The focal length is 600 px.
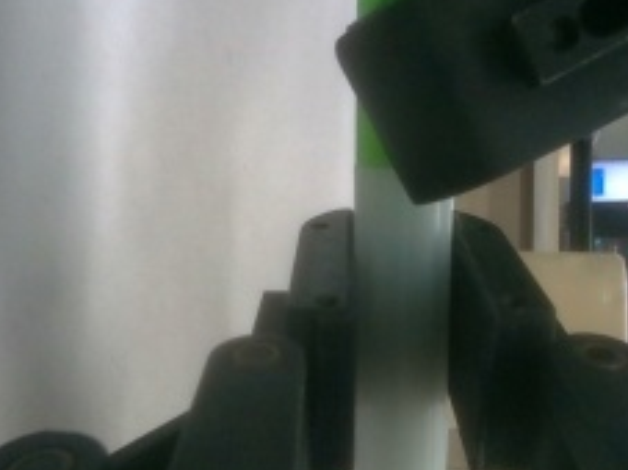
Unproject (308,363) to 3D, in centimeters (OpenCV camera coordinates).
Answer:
(-0.1, 1.6, 7.5)

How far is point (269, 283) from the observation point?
18.8 centimetres

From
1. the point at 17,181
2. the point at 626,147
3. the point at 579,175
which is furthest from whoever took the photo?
the point at 626,147

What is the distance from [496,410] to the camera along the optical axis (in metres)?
0.074

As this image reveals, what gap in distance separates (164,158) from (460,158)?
8.6cm

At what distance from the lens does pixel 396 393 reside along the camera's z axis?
8.4 cm

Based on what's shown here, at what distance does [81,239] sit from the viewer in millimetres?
114

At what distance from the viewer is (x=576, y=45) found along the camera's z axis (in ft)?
0.203

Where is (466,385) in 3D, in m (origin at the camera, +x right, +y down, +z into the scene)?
(0.020, 0.020, 0.079)

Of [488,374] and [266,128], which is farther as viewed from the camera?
[266,128]

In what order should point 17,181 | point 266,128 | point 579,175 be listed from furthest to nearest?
point 579,175
point 266,128
point 17,181

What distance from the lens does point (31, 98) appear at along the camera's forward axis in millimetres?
103

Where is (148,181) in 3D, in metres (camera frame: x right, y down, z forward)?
(-0.036, -0.012, 0.132)

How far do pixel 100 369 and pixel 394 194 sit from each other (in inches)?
2.88

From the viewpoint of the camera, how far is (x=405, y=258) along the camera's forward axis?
0.265ft

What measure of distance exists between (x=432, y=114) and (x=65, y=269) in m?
0.075

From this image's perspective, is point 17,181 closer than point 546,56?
No

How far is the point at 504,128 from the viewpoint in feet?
0.217

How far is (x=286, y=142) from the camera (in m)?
0.197

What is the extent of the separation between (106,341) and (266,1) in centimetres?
11.4

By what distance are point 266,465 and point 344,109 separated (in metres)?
0.208

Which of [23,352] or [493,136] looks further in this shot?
[23,352]
